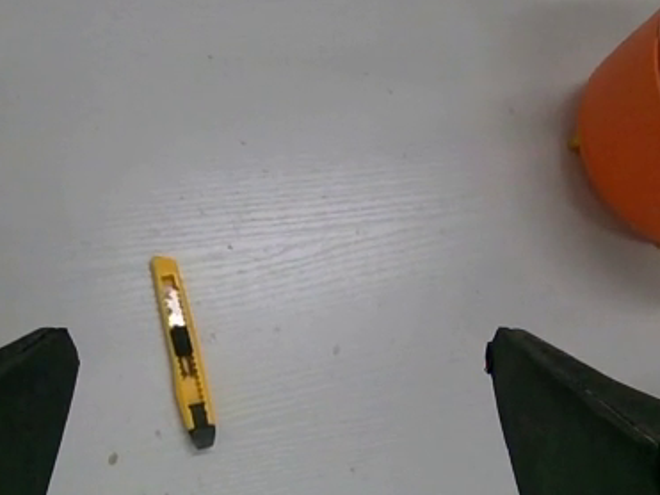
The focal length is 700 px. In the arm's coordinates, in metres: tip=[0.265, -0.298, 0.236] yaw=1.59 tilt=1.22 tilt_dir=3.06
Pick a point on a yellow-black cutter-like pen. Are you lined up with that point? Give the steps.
Yellow-black cutter-like pen: at (191, 389)
Where the gripper would land if lowered vertically: (191, 430)
Gap right in the picture ≈ -0.001 m
Gap up in the picture ≈ 0.021 m
Picture right, in the arm's axes = (cos(yaw), sin(yaw)) = (cos(1.59), sin(1.59)) = (-0.019, 1.000)
Picture up, in the arm's axes = (-sin(yaw), cos(yaw)) = (-1.000, -0.019)
Move = gap right · picture right + gap up · picture up = -0.001 · (-0.019, 1.000) + 0.021 · (-1.000, -0.019) = (-0.021, -0.001) m
Target = tip + move = (0.265, -0.298) + (-0.021, -0.001) = (0.244, -0.299) m
Distance to move = √((-0.021)² + (-0.001)²) = 0.021 m
Lined up (within 0.02 m)? 0.021 ≥ 0.02, so no
